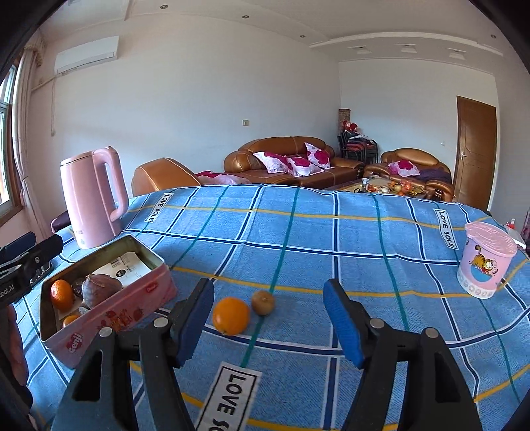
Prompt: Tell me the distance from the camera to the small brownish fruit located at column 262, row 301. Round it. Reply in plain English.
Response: 0.20 meters.

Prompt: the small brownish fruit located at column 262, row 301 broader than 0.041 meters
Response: nope

